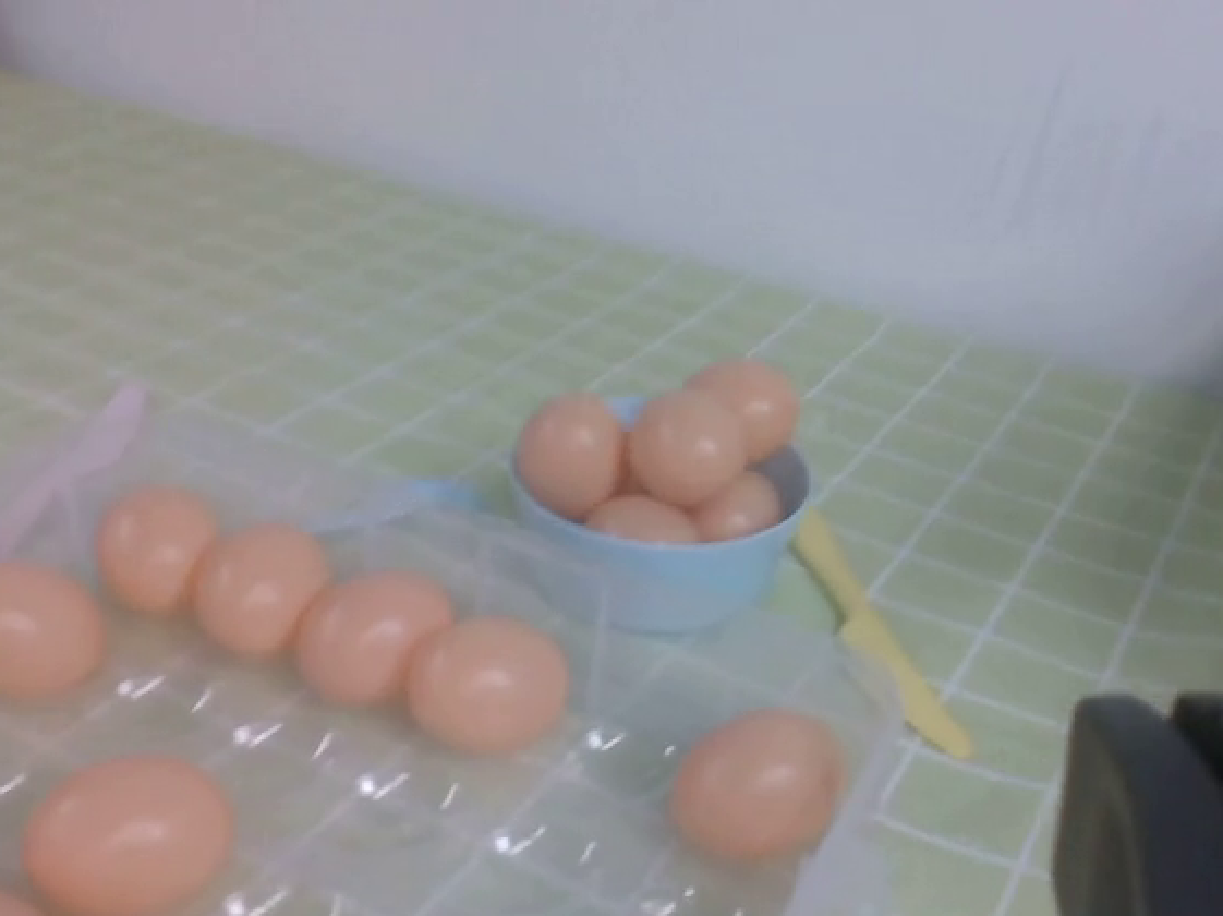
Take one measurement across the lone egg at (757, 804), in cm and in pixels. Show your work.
Real size ~ 4.6 cm
Edge pixels: (757, 709), (757, 862)
Size in the image = 862 - 709 = 153 px
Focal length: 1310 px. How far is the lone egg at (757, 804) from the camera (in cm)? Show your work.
Depth = focal length * real size / size in the image = 1310 * 4.6 / 153 = 39.4 cm
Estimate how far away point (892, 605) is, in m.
0.530
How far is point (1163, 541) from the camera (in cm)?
58.4
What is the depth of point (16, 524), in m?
0.506
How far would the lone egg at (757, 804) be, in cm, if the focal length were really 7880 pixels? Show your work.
Depth = focal length * real size / size in the image = 7880 * 4.6 / 153 = 236.9 cm
